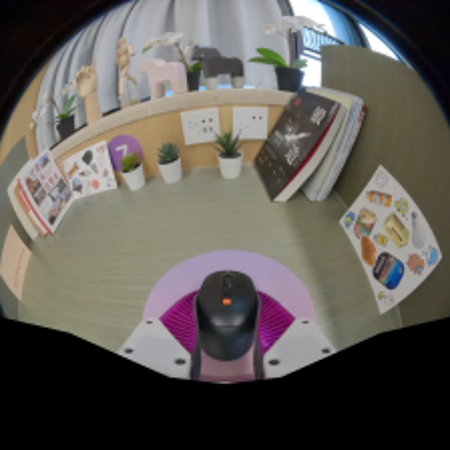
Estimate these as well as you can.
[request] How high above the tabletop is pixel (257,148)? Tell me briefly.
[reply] Its height is 4.8 centimetres.
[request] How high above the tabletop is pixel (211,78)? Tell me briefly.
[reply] Its height is 25.0 centimetres.
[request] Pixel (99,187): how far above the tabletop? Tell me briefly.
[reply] It's 1.8 centimetres up.
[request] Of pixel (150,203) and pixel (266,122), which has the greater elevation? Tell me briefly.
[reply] Pixel (266,122) is higher.
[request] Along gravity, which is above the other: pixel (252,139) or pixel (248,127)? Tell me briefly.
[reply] Pixel (248,127) is higher.
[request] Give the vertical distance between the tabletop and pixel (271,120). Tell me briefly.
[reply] It's 13.0 centimetres up.
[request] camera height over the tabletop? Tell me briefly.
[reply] It's 23.2 centimetres up.
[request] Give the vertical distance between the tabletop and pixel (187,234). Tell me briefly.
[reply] It's 0.0 centimetres up.
